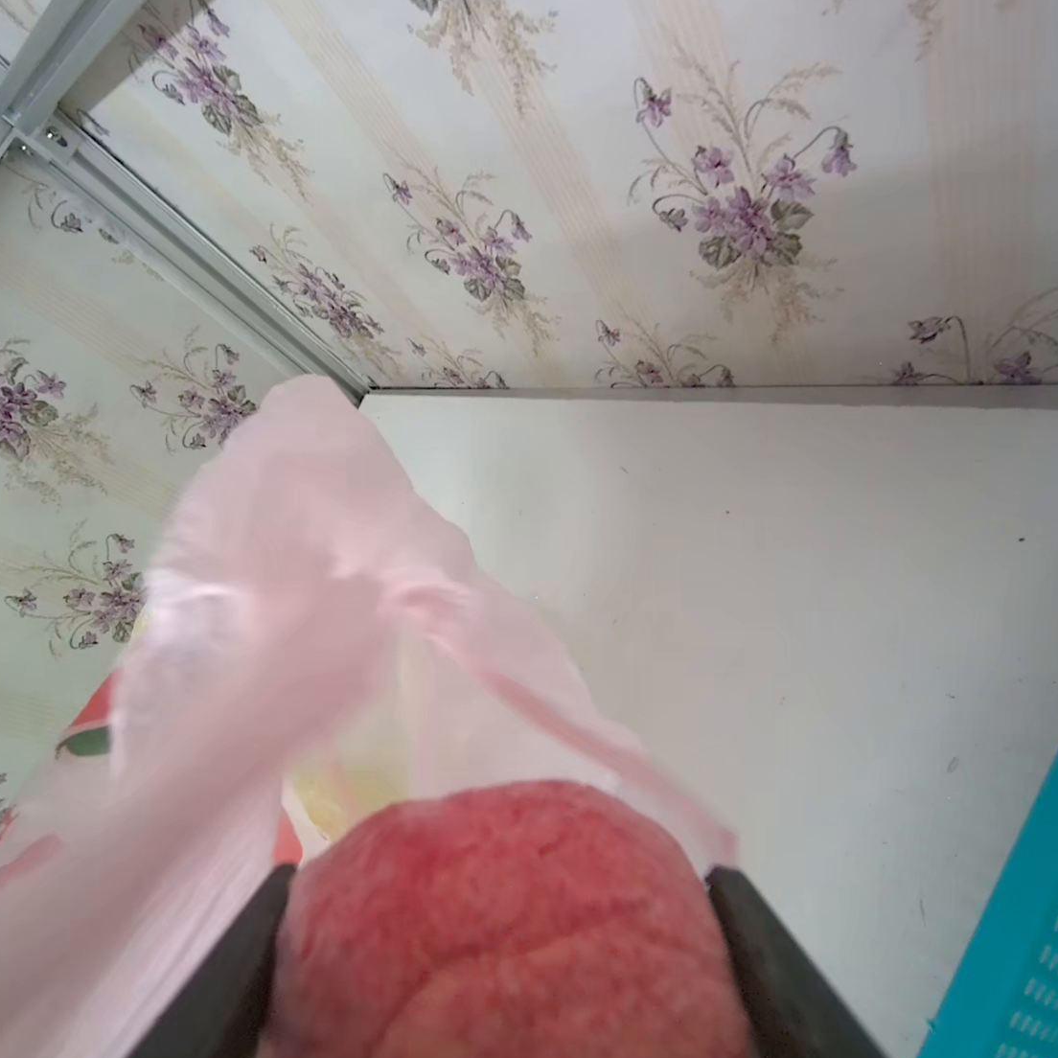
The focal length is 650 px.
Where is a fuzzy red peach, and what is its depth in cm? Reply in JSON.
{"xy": [505, 974], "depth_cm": 7.2}
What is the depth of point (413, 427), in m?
0.680
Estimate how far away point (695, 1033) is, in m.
0.071
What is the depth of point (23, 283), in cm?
56.6
